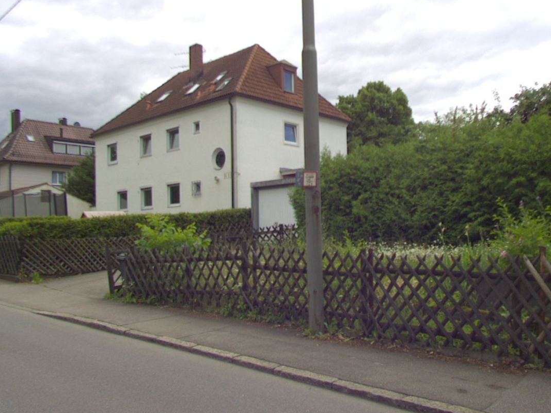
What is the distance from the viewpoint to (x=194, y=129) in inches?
1018

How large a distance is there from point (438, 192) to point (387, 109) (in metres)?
41.3

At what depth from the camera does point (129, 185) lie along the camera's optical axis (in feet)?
98.2

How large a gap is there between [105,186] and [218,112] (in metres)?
11.0

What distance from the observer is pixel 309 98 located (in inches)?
263

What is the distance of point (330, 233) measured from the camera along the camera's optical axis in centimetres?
1158

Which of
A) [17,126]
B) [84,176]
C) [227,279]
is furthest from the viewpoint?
[17,126]

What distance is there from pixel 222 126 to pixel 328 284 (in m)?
18.5

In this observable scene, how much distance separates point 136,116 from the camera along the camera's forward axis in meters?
30.7

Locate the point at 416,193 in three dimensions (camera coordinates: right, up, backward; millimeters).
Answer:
(2917, 257, -10452)

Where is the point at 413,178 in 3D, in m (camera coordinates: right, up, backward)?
(2.85, 0.55, -10.43)

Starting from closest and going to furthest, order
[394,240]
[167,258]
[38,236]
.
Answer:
[167,258], [394,240], [38,236]

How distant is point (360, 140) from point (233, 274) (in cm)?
502

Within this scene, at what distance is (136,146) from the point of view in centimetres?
2955

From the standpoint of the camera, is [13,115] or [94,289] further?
[13,115]

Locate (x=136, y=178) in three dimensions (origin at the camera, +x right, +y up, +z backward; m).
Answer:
(-7.78, 1.54, -29.49)

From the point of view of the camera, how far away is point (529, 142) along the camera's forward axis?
9.18 meters

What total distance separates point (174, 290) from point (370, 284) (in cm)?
349

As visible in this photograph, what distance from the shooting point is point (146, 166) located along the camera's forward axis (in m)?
28.8

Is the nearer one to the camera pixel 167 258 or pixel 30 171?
pixel 167 258

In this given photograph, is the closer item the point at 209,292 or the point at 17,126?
the point at 209,292

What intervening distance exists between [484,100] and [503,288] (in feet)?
45.3

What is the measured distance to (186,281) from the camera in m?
9.00
